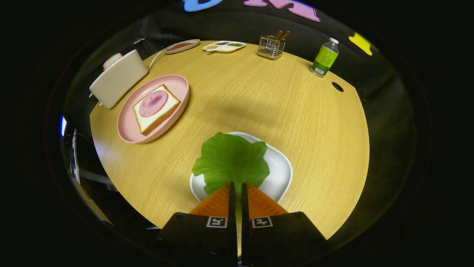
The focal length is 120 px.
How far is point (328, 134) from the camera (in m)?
0.216
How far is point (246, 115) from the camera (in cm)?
23.5
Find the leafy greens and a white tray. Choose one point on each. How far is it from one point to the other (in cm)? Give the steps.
Leafy greens: pixel (231, 161), depth ≈ 16.8 cm
White tray: pixel (282, 171), depth ≈ 18.3 cm
Gap across the image ≈ 8.5 cm
Depth gap = 18.3 - 16.8 = 1.5 cm
Distance = √(gap across the image² + depth gap²) = √(8.5² + 1.5²) = 8.6 cm
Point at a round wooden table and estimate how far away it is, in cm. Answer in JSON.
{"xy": [259, 104], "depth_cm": 24.8}
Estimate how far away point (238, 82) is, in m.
0.279
